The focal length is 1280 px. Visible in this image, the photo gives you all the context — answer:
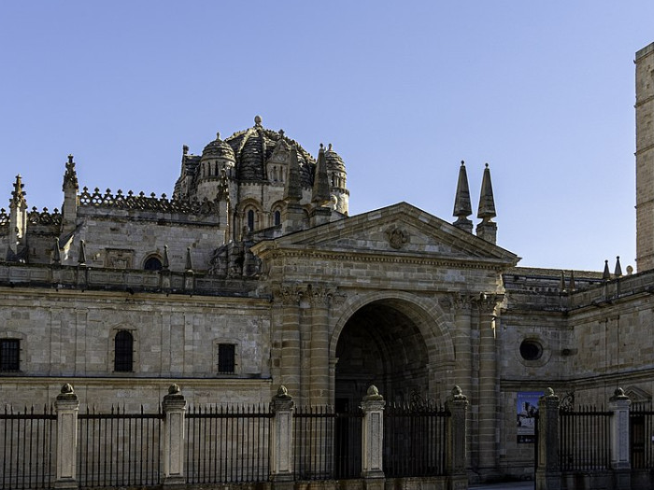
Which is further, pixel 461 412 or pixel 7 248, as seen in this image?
pixel 7 248

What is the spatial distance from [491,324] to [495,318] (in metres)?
0.47

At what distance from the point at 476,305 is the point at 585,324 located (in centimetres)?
423

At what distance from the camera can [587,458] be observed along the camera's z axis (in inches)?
1319

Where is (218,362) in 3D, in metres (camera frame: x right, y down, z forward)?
(-3.57, 3.87, 42.28)

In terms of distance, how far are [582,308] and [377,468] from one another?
17.9m

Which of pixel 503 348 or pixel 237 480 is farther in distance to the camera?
pixel 503 348

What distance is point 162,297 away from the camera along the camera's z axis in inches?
1641

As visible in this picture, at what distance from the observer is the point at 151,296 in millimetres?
41515

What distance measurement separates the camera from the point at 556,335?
46432 millimetres

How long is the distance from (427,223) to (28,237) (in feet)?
67.0

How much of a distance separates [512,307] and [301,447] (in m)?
13.1

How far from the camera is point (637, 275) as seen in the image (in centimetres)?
4244

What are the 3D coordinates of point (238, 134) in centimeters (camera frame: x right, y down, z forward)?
(-517, -647, 7545)

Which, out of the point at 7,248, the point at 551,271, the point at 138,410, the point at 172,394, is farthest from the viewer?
the point at 551,271

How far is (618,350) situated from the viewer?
4325 centimetres

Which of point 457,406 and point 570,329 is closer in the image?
point 457,406

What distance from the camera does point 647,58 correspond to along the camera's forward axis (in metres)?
62.4

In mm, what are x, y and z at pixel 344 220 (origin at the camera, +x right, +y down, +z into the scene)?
(573, -802, 42280)

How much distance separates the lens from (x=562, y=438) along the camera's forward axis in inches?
1205

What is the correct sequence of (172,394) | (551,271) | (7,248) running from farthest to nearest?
(551,271) > (7,248) > (172,394)

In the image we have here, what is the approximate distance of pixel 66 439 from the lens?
27.0 m

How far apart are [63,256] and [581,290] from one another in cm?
2105
